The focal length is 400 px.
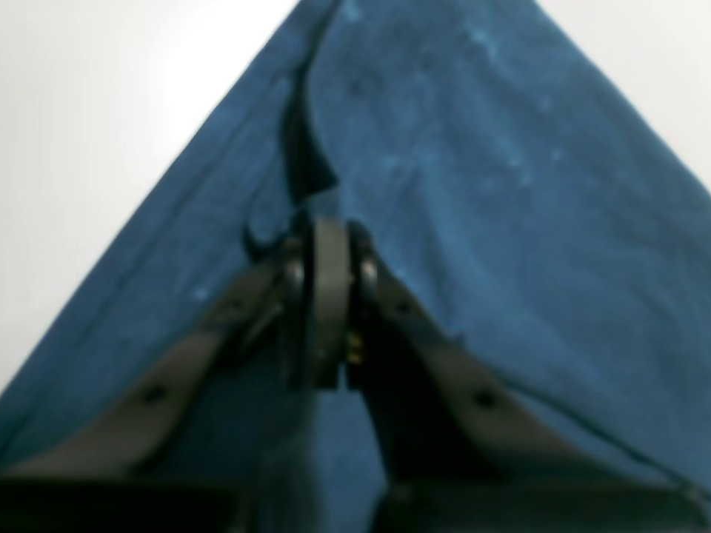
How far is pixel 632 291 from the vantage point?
0.599 feet

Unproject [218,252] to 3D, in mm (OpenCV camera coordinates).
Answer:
(-39, -4, 112)

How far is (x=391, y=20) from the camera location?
135 millimetres

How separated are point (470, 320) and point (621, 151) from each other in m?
0.098

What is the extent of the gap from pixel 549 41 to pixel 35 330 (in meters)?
0.197

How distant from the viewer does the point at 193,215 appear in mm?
110

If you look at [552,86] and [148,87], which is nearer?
[148,87]

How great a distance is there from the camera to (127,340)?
10.1 centimetres

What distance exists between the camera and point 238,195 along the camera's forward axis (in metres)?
0.114

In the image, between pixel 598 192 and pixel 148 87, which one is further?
pixel 598 192

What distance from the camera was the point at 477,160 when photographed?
154mm

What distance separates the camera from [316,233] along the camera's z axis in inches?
4.19

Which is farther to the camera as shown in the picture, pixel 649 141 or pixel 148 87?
pixel 649 141

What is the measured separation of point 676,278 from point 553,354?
0.073 metres

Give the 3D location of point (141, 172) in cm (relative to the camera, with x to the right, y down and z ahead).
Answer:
(-5.9, -2.6, 10.6)

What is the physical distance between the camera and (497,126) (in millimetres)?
156

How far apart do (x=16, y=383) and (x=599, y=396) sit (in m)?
0.207

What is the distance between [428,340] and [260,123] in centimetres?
8.1

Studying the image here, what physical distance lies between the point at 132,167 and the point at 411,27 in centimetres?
10.2

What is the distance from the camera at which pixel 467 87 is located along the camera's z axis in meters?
0.149

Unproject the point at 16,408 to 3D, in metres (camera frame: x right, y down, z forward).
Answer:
(-0.085, 0.036, 0.093)
